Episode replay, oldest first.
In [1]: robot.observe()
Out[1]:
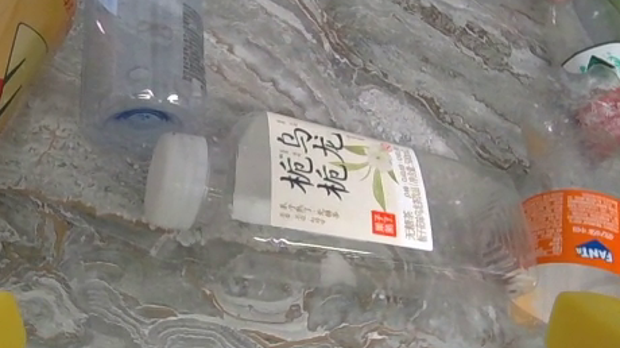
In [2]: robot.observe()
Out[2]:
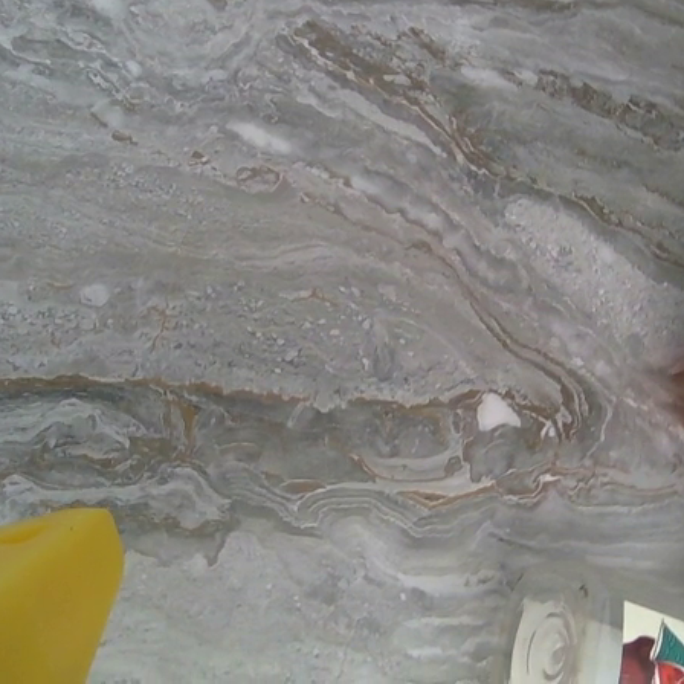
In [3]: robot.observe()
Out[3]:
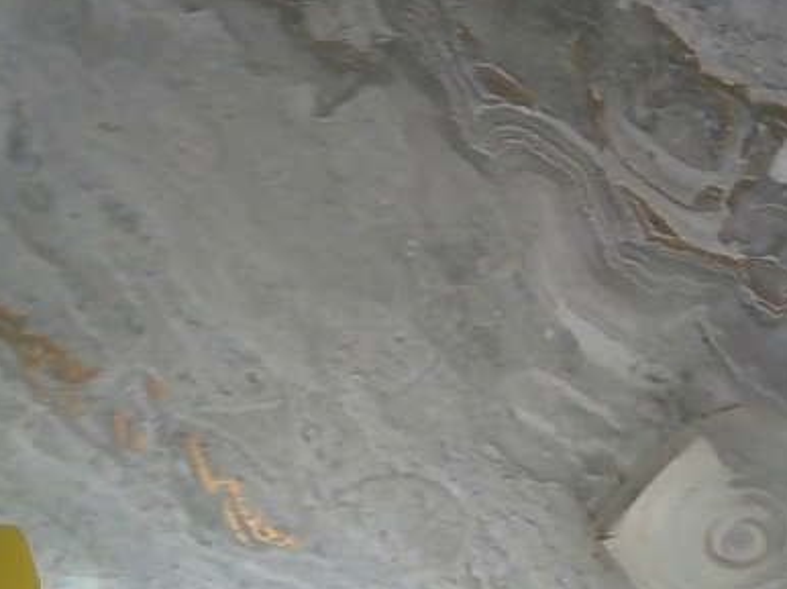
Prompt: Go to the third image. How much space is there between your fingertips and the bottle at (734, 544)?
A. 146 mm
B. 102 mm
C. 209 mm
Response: B.

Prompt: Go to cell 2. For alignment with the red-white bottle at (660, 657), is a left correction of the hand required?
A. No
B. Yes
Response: A.

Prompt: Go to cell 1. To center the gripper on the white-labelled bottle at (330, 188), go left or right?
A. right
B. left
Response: A.

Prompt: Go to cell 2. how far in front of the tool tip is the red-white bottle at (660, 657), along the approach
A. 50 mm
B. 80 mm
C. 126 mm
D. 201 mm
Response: A.

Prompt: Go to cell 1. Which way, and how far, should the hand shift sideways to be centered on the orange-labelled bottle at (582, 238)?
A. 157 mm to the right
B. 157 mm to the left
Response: A.

